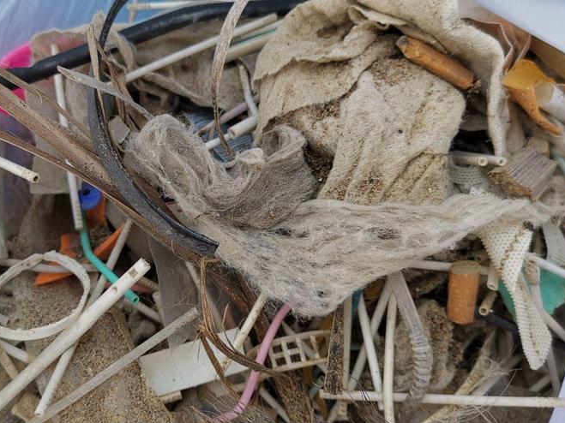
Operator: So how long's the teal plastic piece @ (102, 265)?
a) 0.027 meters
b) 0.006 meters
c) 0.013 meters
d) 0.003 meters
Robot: a)
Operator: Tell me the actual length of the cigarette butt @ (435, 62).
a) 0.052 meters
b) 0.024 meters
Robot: b)
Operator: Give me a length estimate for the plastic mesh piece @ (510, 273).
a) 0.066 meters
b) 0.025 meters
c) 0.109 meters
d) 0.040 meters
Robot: d)
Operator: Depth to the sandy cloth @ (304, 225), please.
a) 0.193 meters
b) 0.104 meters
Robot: a)
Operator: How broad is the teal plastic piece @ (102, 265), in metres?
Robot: 0.003 meters.
